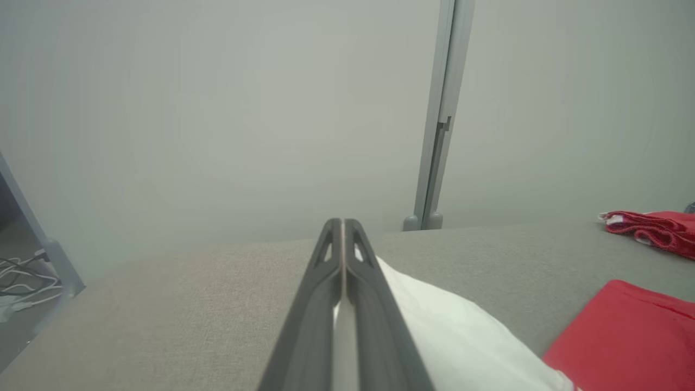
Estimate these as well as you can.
What distance separates the surface at 289,172 from the camera? Roughly is fine.
Approximately 64 centimeters
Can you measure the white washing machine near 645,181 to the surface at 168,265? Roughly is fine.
I'd need a view that shows the white washing machine, and this one doesn't.
Checking: how far is the grey post near 437,136 from my camera right now? Roughly is fine.
Approximately 66 centimeters
